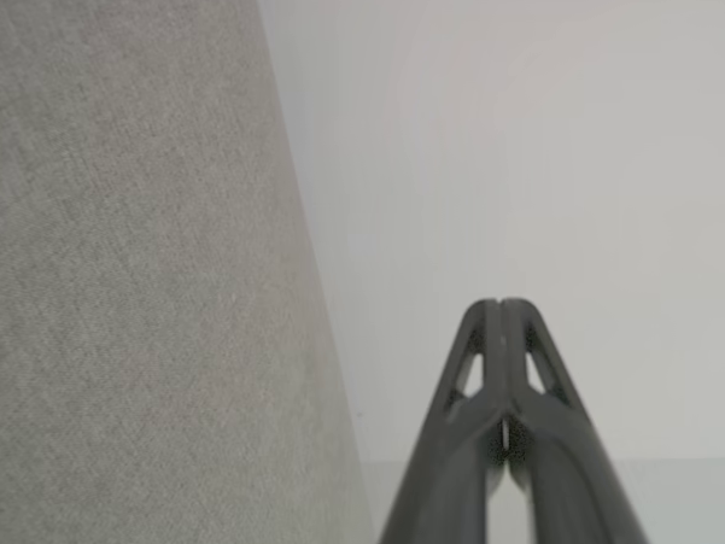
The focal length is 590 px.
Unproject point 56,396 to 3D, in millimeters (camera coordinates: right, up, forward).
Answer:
(-93, -38, 211)

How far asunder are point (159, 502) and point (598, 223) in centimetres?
44.6

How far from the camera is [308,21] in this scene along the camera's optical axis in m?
0.521

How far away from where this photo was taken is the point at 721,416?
0.646m

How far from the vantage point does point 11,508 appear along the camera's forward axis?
19.7 cm

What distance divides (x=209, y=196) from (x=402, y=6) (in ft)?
0.954

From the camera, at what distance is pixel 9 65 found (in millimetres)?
191

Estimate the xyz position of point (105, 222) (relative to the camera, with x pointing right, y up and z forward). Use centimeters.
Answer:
(-8.8, 1.8, 23.0)

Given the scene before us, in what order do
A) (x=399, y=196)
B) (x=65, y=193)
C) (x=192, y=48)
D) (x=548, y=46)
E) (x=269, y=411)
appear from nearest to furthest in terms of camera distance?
(x=65, y=193), (x=192, y=48), (x=269, y=411), (x=548, y=46), (x=399, y=196)

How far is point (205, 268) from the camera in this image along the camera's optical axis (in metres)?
0.291

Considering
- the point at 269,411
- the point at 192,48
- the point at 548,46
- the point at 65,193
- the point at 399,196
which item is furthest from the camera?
the point at 399,196

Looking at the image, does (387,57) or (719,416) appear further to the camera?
(719,416)

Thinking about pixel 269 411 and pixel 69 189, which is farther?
pixel 269 411

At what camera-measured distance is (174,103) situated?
0.269 meters

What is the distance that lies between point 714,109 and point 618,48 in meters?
0.103

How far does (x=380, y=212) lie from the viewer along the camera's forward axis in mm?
608

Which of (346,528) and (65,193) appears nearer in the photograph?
(65,193)

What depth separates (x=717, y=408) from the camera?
0.643 meters

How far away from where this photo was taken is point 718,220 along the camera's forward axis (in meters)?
0.514

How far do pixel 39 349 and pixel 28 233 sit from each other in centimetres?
3.5

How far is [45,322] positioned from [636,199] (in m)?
0.486

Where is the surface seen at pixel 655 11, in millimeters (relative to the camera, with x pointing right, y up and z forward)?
(234, 214, 432)

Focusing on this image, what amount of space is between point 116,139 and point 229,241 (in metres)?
0.090
